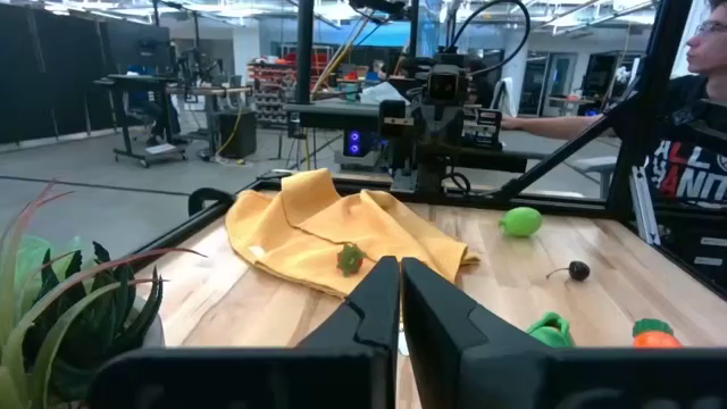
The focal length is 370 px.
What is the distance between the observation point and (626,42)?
3.968 m

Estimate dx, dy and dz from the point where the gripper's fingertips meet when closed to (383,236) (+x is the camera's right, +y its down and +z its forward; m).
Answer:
(0.015, 0.023, 0.441)

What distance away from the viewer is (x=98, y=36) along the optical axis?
13.017 ft

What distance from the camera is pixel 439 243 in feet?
1.682

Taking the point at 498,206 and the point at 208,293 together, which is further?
the point at 498,206

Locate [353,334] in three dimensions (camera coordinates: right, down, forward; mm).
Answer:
(-2, 21, 61)

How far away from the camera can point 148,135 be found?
3982 mm

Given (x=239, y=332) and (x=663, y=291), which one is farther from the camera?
(x=663, y=291)

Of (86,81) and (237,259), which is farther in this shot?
(86,81)

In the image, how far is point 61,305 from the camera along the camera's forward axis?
143 millimetres

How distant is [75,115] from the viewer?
3.985 metres

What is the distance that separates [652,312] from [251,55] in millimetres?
5078

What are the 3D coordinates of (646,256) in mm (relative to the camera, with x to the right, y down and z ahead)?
(436, 74, 567)

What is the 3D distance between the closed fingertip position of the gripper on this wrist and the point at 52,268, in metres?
0.146

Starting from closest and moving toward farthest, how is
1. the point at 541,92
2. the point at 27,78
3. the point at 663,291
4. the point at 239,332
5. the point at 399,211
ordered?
the point at 239,332 < the point at 663,291 < the point at 399,211 < the point at 27,78 < the point at 541,92

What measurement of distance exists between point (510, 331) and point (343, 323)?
0.095 ft

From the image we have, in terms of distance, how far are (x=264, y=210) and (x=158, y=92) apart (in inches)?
149.31

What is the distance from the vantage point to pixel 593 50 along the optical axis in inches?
161.32

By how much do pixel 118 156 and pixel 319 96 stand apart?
11.398 feet

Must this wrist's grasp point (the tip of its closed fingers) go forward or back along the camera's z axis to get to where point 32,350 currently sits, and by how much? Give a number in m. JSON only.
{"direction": "forward", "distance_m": 0.025}

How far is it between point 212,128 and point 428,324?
422.1cm

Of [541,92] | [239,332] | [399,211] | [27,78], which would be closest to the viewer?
[239,332]

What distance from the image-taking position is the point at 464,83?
52.1cm

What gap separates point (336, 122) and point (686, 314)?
0.937 m

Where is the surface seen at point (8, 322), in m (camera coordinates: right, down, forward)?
(-0.112, 0.036, 0.114)

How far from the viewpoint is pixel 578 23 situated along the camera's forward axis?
4.013 meters

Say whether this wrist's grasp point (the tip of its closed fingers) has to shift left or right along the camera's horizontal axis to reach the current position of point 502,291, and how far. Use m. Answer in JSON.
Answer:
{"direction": "right", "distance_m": 0.159}
